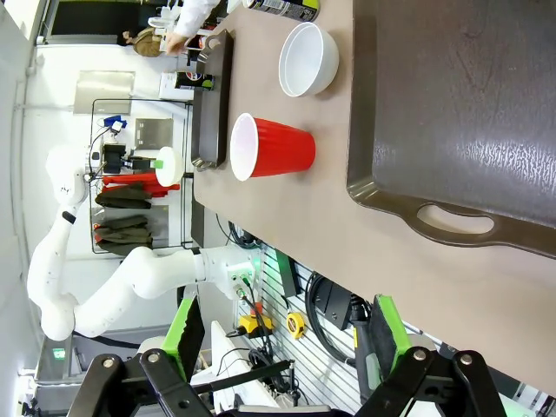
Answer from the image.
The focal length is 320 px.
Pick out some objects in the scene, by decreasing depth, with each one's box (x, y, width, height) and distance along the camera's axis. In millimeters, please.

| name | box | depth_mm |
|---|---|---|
| brown tray | [191, 30, 43, 140] | 895 |
| black can | [175, 72, 40, 18] | 816 |
| yellow tape measure | [286, 313, 19, 27] | 788 |
| white bowl | [279, 23, 60, 74] | 455 |
| red plastic cup | [230, 113, 85, 69] | 407 |
| brown tray | [347, 0, 209, 258] | 369 |

